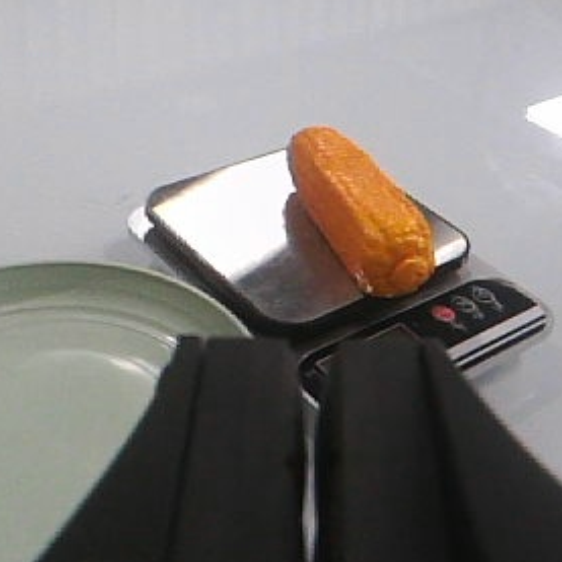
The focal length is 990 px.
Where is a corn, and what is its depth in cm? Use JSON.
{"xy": [366, 218], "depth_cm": 47.5}
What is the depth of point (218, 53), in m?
0.823
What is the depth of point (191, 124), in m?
0.710
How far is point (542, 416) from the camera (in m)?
0.479
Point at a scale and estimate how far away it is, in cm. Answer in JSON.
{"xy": [230, 228], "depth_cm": 52.8}
